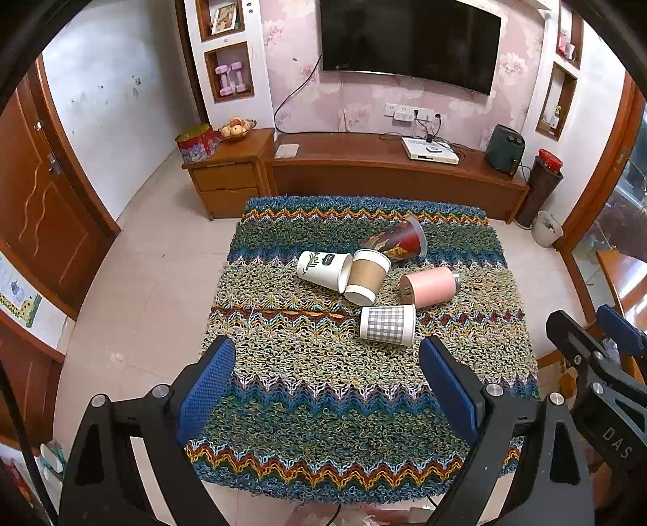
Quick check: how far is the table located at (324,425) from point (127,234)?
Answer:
2.12 m
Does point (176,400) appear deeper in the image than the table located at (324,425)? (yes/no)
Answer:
no
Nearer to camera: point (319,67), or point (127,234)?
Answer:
point (319,67)
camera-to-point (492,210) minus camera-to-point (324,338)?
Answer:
1.04 m
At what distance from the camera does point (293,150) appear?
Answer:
1.43 m
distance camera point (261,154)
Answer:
1.26 m
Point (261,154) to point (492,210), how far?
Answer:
1.58 m
